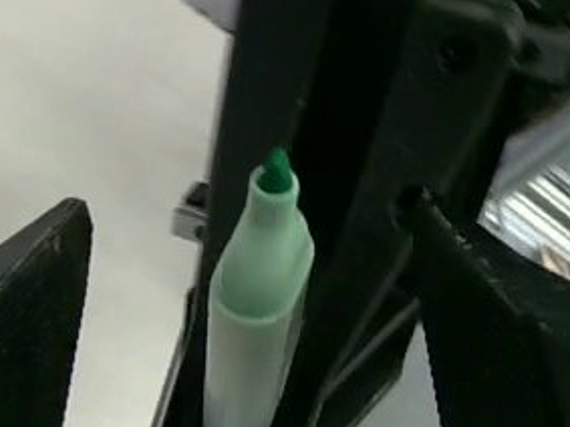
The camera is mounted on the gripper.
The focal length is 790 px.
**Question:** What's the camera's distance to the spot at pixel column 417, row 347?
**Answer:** About 64 cm

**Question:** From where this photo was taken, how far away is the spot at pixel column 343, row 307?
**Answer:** About 16 cm

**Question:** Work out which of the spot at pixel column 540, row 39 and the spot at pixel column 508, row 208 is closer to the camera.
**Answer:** The spot at pixel column 540, row 39

